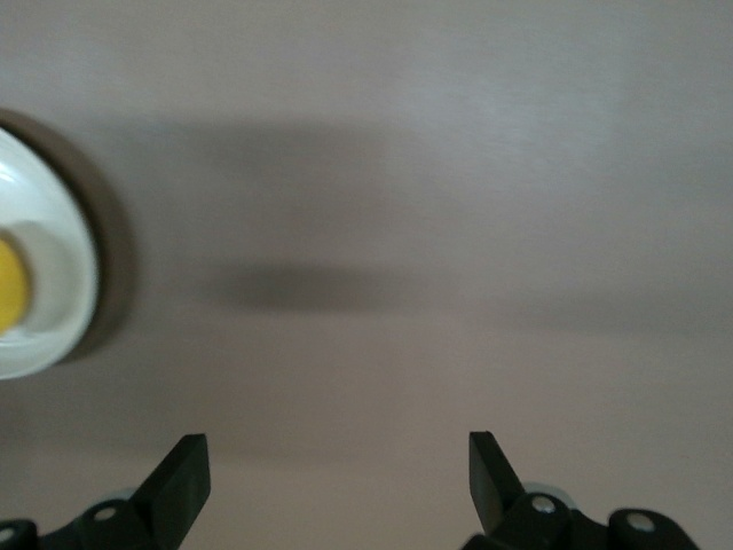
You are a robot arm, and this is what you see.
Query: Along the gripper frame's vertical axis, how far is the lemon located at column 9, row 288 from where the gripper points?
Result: 3.5 cm up
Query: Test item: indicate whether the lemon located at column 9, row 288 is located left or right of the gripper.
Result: left
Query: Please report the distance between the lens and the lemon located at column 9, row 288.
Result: 30.4 cm
